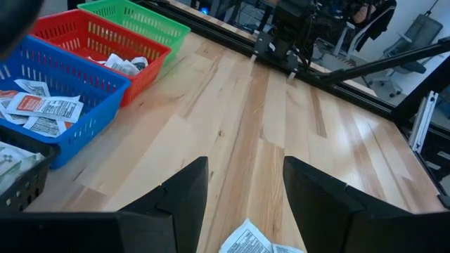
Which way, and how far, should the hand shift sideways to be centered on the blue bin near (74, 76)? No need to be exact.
19 centimeters to the left.
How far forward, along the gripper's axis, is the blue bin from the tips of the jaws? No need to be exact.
17 centimeters.
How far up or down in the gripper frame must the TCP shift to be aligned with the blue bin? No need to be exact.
2 centimeters up.
